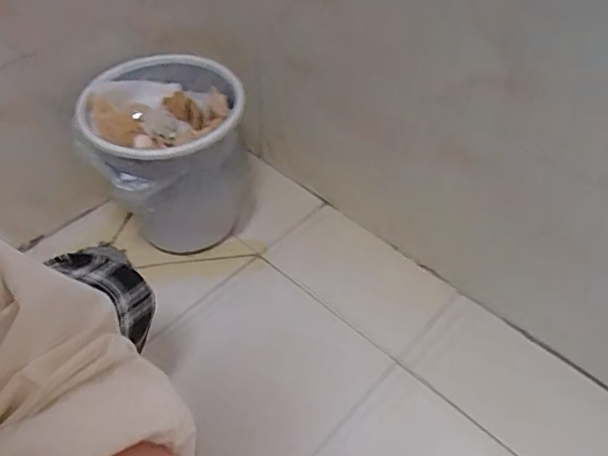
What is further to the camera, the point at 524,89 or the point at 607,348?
the point at 607,348

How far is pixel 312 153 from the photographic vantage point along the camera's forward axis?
1.004 m

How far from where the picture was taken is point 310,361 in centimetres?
83.8

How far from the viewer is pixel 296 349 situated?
0.850 meters

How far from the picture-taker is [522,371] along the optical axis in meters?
0.840

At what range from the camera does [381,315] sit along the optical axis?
0.988m

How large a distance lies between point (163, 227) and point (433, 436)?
53.6 cm

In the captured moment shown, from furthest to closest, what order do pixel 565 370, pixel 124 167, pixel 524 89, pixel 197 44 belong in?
1. pixel 197 44
2. pixel 565 370
3. pixel 124 167
4. pixel 524 89

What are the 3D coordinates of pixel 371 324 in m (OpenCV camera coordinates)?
(0.126, 0.181, 0.997)

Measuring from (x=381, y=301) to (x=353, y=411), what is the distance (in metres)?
0.252

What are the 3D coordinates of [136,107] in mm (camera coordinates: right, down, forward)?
(-256, -184, 810)

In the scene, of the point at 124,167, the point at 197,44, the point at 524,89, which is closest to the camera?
the point at 524,89

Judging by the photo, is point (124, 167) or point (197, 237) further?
point (197, 237)

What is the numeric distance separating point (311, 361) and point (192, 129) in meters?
0.402

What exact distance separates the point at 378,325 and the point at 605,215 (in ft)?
1.535

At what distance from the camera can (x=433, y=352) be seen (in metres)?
0.909

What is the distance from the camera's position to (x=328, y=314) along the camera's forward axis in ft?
2.835

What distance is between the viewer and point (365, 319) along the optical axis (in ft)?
3.300

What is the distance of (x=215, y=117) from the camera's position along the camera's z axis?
80.1 cm

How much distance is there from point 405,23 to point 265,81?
1.232ft

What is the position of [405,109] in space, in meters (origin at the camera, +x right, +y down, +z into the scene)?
(0.152, -0.178, 0.791)

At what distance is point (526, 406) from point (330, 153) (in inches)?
21.04

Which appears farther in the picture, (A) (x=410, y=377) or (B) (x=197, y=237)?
(B) (x=197, y=237)
